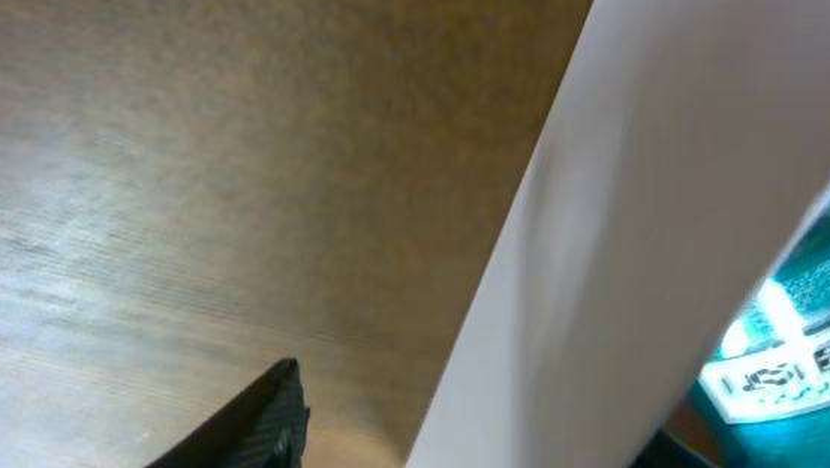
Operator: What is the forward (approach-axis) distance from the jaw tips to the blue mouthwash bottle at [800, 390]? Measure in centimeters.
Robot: In the gripper's forward direction, the gap from the tips to the blue mouthwash bottle at [800, 390] measures 2.2 cm.
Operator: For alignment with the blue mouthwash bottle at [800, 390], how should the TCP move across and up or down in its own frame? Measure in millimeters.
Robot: The sideways and vertical offset from the gripper's axis to the blue mouthwash bottle at [800, 390] is 97 mm to the right and 26 mm down.
